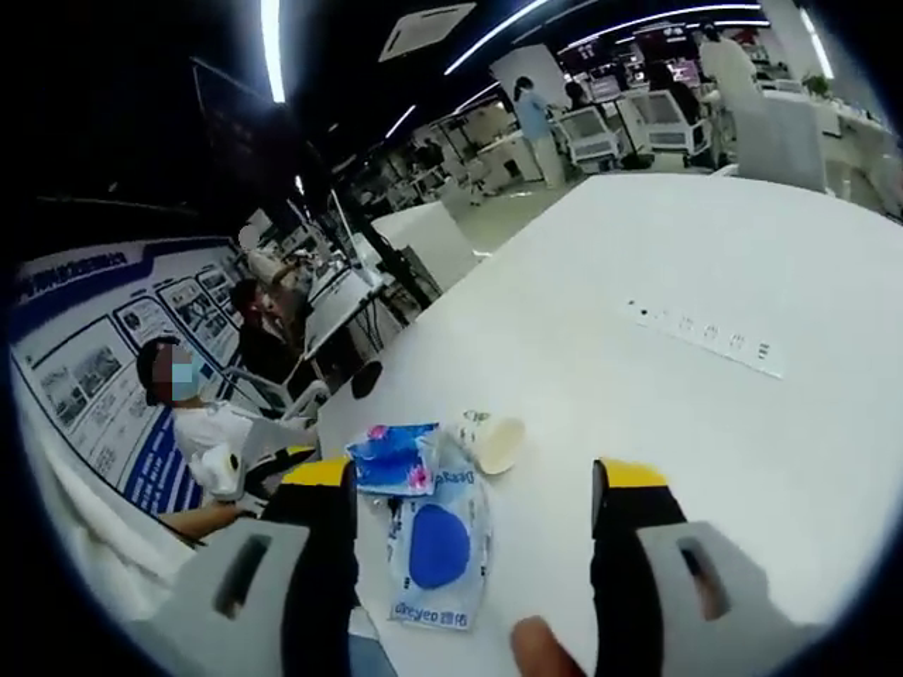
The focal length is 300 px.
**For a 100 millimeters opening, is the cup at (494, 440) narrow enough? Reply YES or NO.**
YES.

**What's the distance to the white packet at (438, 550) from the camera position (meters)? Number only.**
0.27

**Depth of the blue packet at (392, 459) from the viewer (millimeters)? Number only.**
341

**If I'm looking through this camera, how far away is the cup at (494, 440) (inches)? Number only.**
12

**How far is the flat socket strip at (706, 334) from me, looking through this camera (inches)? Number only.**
12

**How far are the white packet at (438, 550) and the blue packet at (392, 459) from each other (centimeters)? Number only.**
13

